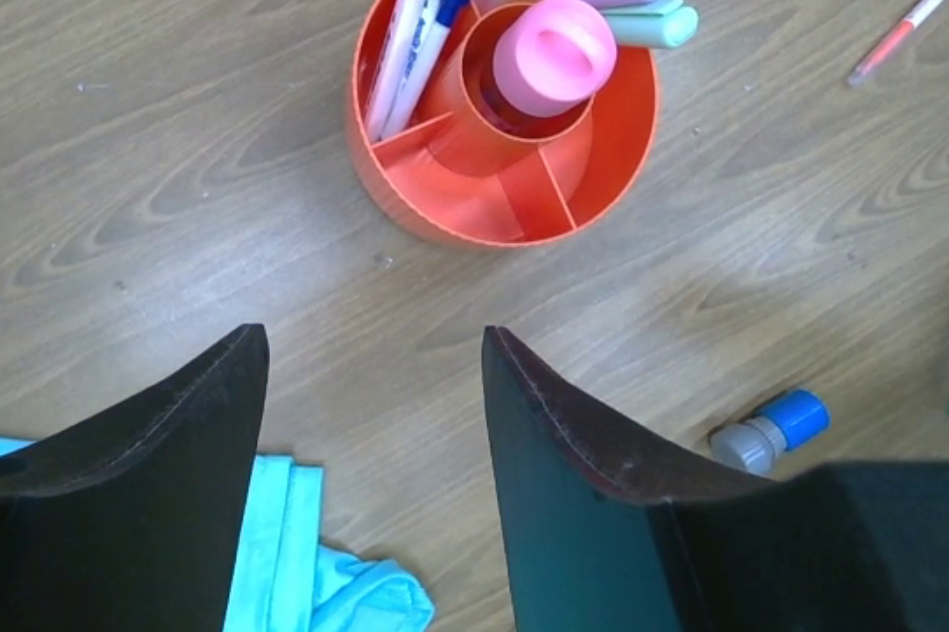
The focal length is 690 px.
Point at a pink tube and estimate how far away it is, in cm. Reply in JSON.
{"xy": [555, 55], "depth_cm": 26.0}
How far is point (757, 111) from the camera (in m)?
0.43
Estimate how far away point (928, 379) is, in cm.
44.0
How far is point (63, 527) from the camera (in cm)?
6.0
